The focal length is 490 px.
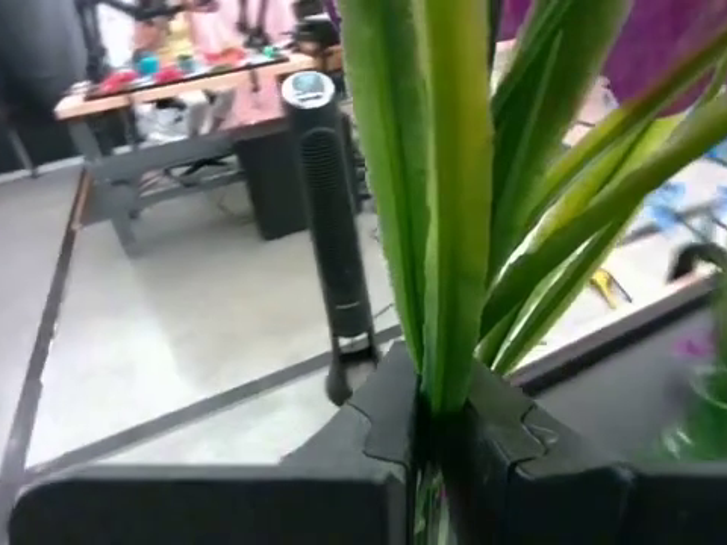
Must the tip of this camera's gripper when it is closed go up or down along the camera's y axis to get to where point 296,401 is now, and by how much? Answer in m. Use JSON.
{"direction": "down", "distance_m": 0.419}

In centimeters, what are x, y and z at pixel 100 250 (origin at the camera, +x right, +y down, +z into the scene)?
(-151.2, -12.6, 286.8)

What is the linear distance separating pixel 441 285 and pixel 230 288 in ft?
7.74

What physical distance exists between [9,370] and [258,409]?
1.14m

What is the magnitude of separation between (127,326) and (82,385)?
0.35 meters

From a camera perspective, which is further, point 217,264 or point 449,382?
point 217,264

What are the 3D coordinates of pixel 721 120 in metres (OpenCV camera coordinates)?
(0.058, -0.025, 0.077)

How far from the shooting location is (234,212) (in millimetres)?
3068

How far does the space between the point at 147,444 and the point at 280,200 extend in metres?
1.42

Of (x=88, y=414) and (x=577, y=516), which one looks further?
(x=88, y=414)

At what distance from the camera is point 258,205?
2.60 metres

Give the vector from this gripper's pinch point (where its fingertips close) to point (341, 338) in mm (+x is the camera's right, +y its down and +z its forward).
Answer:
(-82, 186, 1427)

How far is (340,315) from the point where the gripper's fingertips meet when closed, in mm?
1374

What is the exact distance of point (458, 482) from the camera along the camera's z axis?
3.15 inches

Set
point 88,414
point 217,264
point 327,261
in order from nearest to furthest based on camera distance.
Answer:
point 327,261 < point 88,414 < point 217,264

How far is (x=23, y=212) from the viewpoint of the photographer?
3521mm

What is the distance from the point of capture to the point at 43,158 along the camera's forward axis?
4144 mm

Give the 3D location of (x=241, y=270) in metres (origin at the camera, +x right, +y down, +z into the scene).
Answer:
(-0.606, -0.011, 2.472)

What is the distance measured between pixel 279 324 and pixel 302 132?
104.7 cm

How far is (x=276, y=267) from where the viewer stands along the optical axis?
2.46 metres

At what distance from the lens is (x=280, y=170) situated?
2.56m

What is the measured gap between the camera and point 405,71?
0.240 feet

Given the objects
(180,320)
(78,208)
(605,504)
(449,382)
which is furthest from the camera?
(78,208)

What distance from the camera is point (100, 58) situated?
8.707 ft

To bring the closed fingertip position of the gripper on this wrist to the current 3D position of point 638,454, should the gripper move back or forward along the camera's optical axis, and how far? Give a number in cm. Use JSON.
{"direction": "forward", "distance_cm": 30.2}

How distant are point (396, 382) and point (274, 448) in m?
1.55

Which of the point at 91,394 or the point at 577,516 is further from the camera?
the point at 91,394
